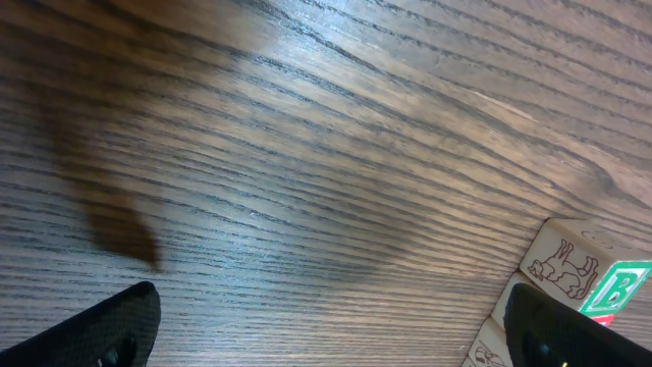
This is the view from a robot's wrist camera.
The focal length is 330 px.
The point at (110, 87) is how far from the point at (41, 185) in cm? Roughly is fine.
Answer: 3
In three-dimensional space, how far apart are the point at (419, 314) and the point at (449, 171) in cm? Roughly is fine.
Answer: 7
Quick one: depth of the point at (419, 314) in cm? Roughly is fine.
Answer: 15
